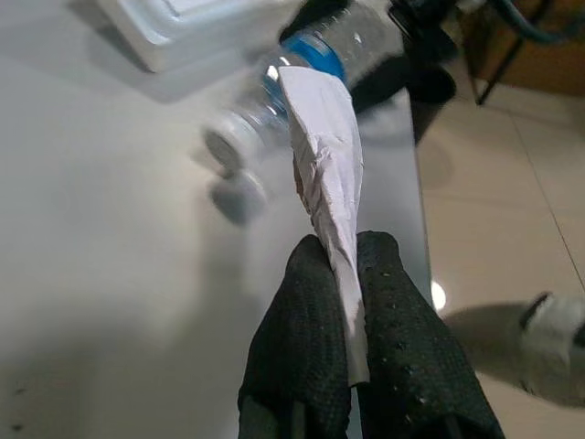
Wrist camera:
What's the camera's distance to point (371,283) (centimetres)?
6.9
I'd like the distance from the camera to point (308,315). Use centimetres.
6.3
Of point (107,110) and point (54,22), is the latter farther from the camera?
yes
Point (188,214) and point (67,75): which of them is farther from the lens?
point (67,75)
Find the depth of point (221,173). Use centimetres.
22.0
